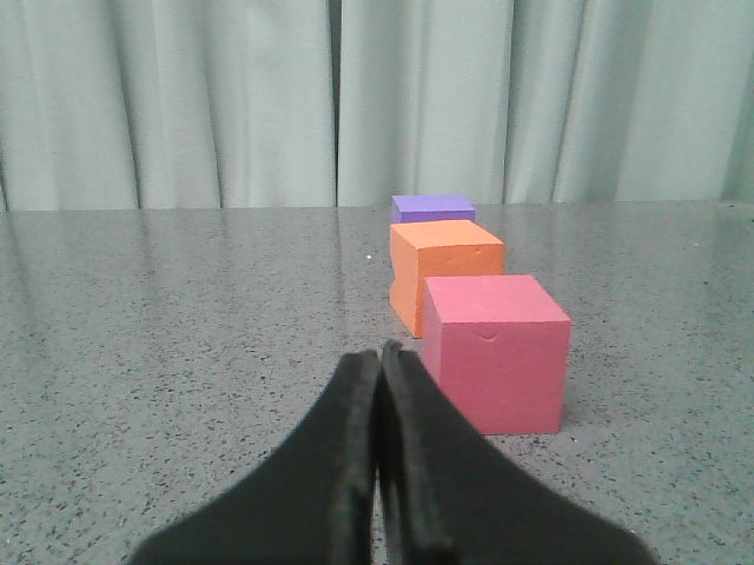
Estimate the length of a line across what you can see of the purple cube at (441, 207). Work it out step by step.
Physical span ≈ 6.6 cm
Endpoints: (392, 209), (473, 207)
Span in the image = √((473 − 392)² + (209 − 207)²) = 81 px
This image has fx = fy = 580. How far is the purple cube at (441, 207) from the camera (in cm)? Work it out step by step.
Depth = focal length × physical span ÷ span in the image = 580 × 6.6 ÷ 81 = 47.3 cm
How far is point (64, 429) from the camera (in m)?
0.28
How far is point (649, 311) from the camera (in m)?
0.42
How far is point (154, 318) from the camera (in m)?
0.41
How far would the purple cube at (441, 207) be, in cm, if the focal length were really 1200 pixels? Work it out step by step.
Depth = focal length × physical span ÷ span in the image = 1200 × 6.6 ÷ 81 = 97.8 cm
